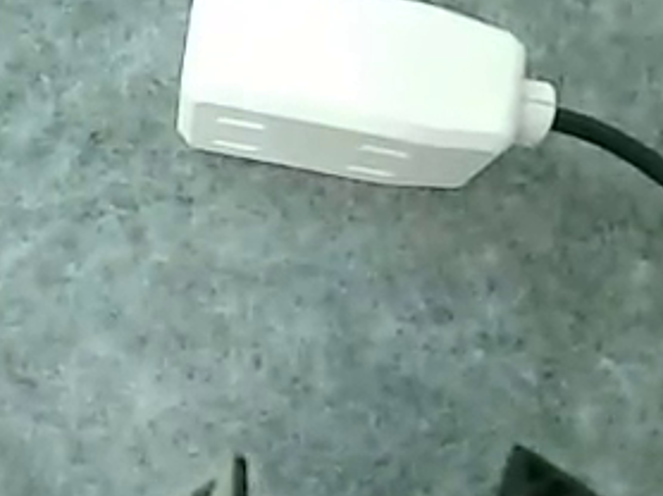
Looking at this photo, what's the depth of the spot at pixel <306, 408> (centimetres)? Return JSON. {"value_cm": 17}
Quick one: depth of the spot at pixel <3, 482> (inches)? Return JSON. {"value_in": 6}
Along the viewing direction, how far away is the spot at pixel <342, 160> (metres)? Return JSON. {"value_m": 0.17}
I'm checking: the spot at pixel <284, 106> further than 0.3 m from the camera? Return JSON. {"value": false}
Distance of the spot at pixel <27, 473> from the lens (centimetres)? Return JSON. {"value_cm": 17}
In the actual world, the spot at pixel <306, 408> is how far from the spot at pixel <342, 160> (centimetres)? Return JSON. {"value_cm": 4}
